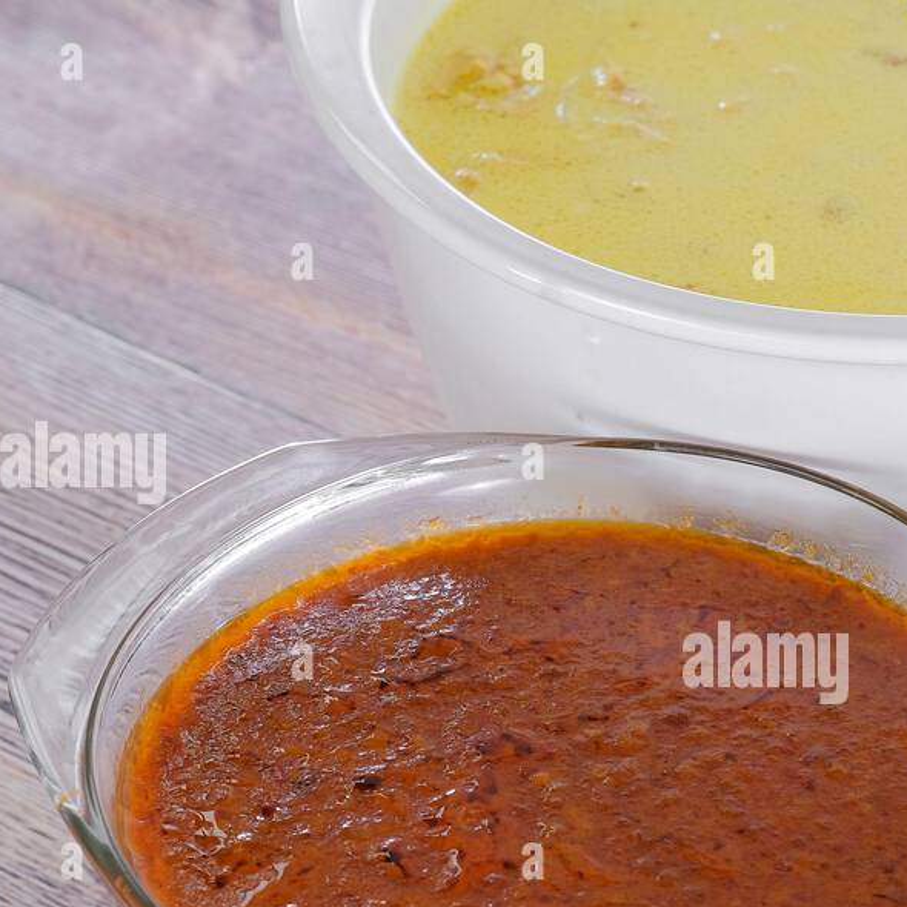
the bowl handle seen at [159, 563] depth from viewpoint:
70.5 centimetres
